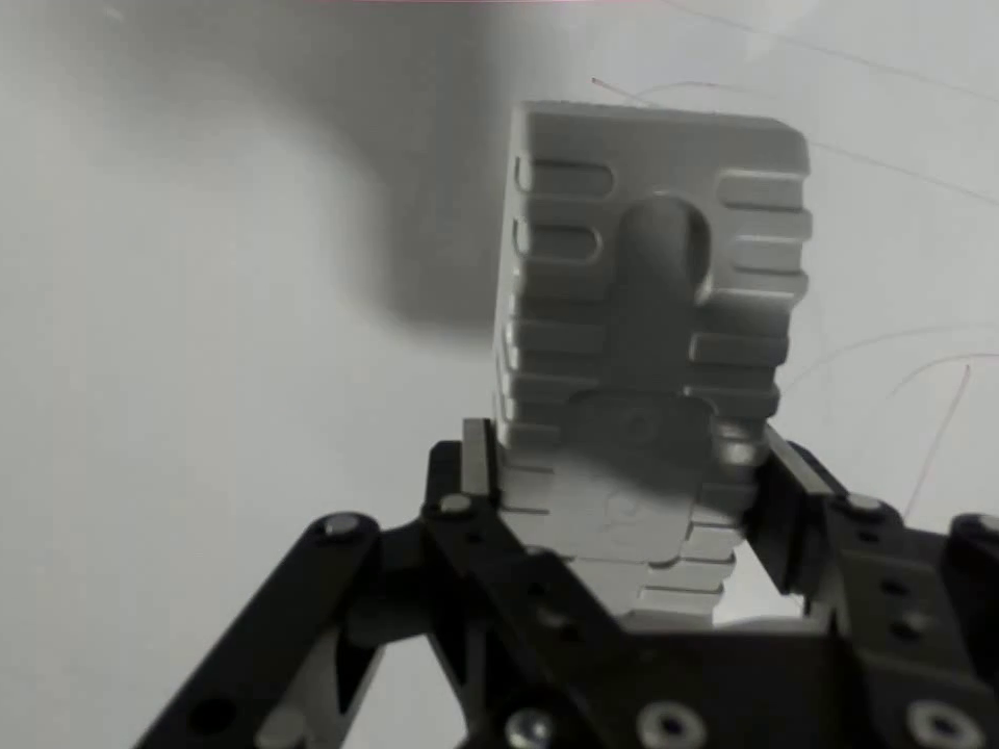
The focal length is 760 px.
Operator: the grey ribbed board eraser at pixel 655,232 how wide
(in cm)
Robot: 5.4
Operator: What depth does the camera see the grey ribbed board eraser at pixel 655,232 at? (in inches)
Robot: 5.3
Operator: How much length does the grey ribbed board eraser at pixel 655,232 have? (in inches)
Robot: 4.0
